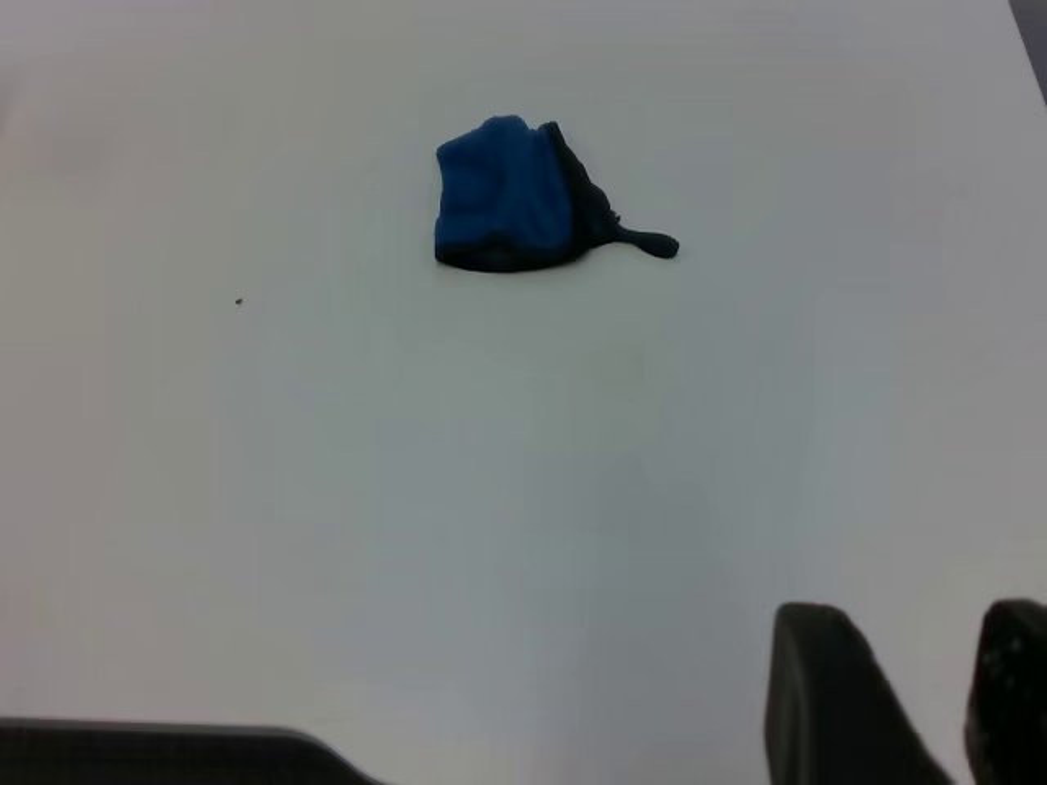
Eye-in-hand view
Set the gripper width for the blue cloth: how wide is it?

7.8 cm

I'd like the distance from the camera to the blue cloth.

63.0 cm

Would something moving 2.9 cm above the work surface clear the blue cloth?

yes

